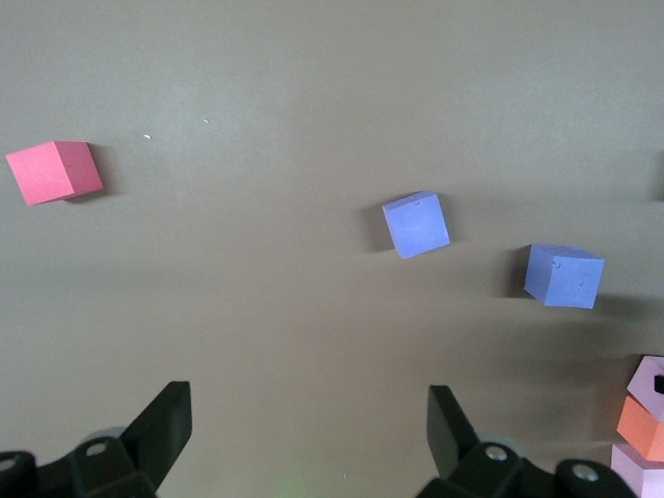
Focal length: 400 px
Query: gripper to the pink block at pixel column 54, row 170: go left or go right?
A) left
B) right
Result: A
Query: gripper pushed 50 centimeters where it points... still short of the pink block at pixel column 54, row 170?
A) No
B) Yes
Result: A
Query: Up or down, and how much, to bring the fingers in line with the pink block at pixel column 54, row 170 in the wrist camera picture?
A) up by 13.0 centimeters
B) down by 13.0 centimeters
Result: A
